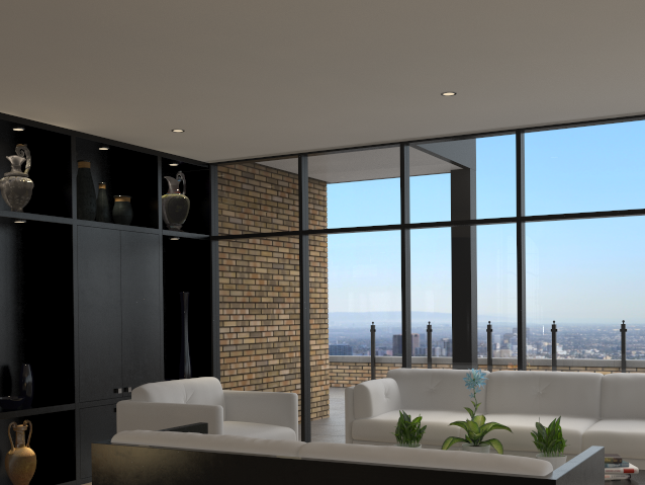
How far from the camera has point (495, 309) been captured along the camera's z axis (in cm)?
716

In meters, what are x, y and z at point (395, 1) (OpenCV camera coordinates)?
(0.34, -1.10, 4.24)

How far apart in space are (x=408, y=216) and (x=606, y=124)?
67.5 inches

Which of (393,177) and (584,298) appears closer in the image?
(584,298)

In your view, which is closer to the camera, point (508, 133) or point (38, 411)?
point (38, 411)

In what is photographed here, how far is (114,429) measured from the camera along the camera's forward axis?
714 centimetres

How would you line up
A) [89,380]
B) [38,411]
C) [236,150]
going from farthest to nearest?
[236,150]
[89,380]
[38,411]

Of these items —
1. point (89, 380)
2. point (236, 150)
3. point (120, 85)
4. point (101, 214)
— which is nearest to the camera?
point (120, 85)

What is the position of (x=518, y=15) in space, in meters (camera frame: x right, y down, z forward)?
(0.95, -1.09, 4.46)

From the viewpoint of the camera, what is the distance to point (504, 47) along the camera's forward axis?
4.97 m

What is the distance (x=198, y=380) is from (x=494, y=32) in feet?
10.3

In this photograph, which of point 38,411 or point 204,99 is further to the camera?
point 38,411

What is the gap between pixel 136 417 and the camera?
568 cm

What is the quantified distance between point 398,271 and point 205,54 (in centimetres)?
314

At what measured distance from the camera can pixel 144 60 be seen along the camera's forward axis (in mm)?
5117

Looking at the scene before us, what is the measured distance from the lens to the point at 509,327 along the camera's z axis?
710 centimetres

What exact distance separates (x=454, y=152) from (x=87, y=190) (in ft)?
9.80

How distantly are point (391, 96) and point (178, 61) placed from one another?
1.56m

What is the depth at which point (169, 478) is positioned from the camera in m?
3.64

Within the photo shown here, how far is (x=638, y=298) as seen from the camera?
665 centimetres

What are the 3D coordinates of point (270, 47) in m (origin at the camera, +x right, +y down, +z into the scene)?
(-0.28, -1.04, 4.91)

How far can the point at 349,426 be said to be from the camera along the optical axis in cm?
665

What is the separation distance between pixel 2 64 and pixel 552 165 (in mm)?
4076
